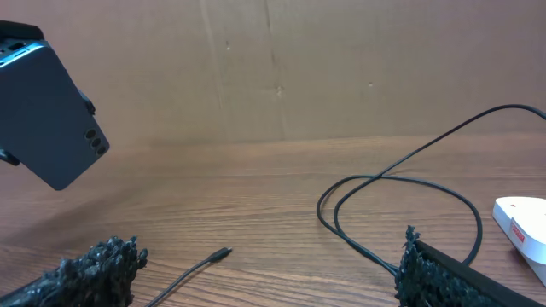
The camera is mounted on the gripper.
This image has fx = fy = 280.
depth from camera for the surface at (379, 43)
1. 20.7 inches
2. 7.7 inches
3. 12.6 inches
1
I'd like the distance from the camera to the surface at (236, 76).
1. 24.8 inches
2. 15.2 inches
1
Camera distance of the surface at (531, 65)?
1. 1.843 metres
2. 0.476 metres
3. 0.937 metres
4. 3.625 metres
2
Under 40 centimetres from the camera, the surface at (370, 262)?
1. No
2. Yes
2
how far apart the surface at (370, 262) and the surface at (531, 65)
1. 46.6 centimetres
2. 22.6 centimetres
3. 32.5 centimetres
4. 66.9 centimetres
1
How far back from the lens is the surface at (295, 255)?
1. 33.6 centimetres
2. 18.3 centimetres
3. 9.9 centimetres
1
